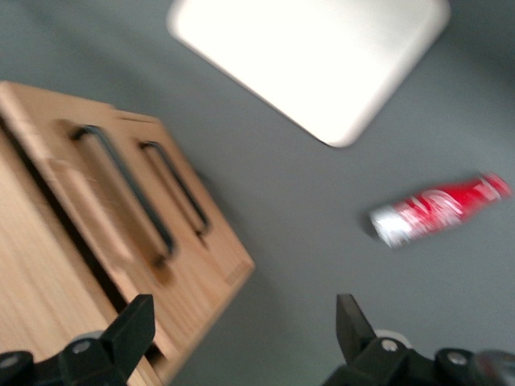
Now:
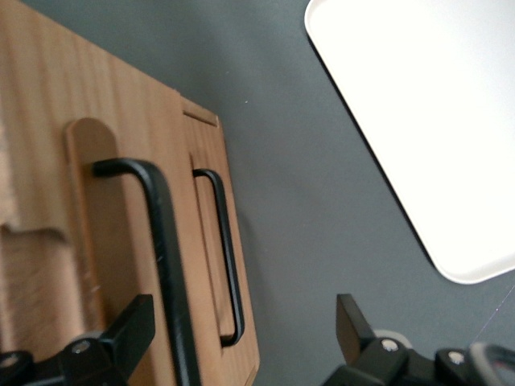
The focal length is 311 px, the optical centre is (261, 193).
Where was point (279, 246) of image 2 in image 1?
[228, 178]
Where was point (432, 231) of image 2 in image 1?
[313, 120]
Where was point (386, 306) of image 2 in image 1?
[310, 183]
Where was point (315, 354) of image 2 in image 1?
[283, 238]
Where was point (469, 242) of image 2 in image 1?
[338, 116]
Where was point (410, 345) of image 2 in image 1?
[336, 201]
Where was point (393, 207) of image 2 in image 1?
[284, 117]
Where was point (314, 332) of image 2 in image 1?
[275, 224]
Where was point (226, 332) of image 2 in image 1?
[199, 228]
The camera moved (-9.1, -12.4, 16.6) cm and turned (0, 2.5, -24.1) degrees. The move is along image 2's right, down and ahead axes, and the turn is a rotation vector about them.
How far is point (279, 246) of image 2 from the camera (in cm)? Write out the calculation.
Match in image 1: (228, 178)
Lens distortion: small
Corrected for the turn = (228, 178) rotated by (0, -2.5, 24.1) degrees = (224, 163)
Parallax in y = 163 - 246 = -83 px
Pixels from centre = 163 - 193 = -30 px
Depth = (focal length × move down - pixels from centre × move ahead) / parallax = (311 × (-12.4) - (-30) × 16.6) / (-83) = (-3856.4 - (-498)) / (-83) = -3358.4 / (-83) = 40.5 cm
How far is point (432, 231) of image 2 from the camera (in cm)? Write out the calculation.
Match in image 1: (313, 120)
Lens distortion: small
Corrected for the turn = (313, 120) rotated by (0, -2.5, 24.1) degrees = (325, 145)
Parallax in x = 325 - 432 = -107 px
Pixels from centre = 325 - 261 = 64 px
Depth = (focal length × move right - pixels from centre × move ahead) / parallax = (311 × (-9.1) - 64 × 16.6) / (-107) = (-2830.1 - 1062.4) / (-107) = -3892.5 / (-107) = 36.4 cm
